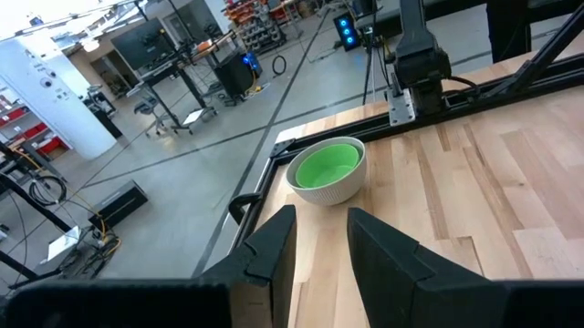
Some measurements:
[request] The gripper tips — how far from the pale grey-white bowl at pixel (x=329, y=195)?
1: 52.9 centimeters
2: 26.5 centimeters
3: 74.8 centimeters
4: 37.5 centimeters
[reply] 4
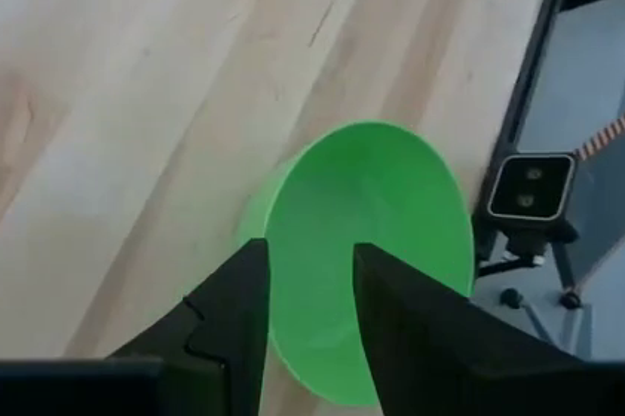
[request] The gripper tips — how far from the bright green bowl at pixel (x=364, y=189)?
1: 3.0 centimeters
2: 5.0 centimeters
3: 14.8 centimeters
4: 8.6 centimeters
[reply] 3
